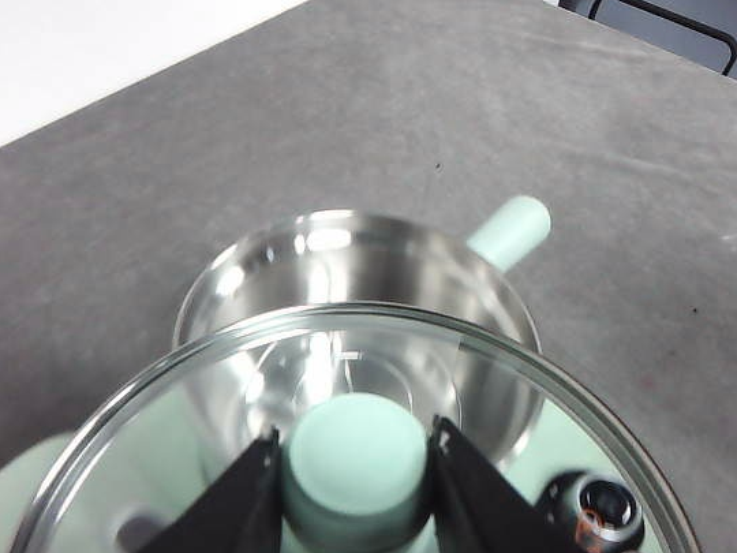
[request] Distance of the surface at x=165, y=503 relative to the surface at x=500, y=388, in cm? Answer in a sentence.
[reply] They're about 10.4cm apart.
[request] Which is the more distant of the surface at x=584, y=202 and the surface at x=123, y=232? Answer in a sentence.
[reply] The surface at x=584, y=202, it's more distant.
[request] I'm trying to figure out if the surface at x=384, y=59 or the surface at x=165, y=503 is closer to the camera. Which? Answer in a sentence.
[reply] The closer one is the surface at x=165, y=503.
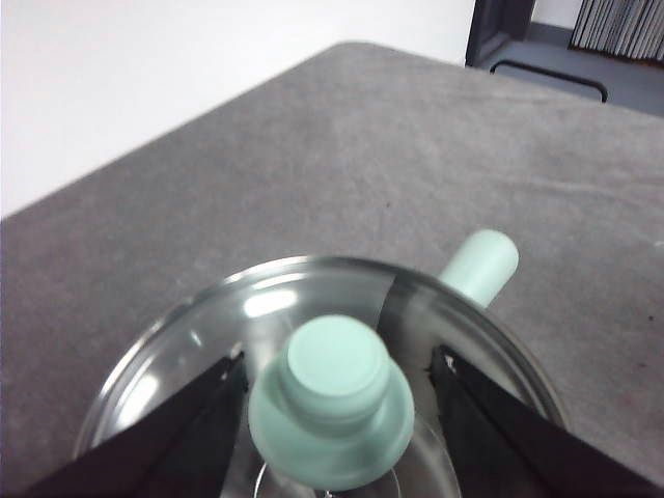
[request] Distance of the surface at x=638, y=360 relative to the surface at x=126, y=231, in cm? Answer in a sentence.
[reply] They're about 43.9cm apart.
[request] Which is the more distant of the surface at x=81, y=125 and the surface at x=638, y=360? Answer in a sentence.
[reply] The surface at x=81, y=125, it's more distant.
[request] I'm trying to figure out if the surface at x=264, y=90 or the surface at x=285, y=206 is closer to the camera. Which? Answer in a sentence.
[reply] The closer one is the surface at x=285, y=206.
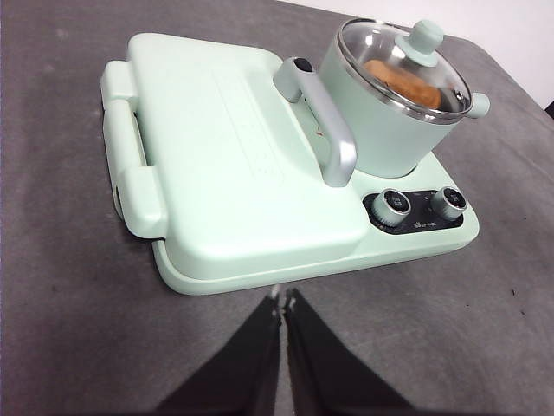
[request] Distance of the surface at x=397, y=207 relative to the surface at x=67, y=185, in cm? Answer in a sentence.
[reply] They're about 29.8cm apart.
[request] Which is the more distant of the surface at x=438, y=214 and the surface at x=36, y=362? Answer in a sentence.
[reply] The surface at x=438, y=214, it's more distant.
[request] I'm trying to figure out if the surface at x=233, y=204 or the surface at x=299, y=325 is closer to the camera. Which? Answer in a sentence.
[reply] The closer one is the surface at x=299, y=325.
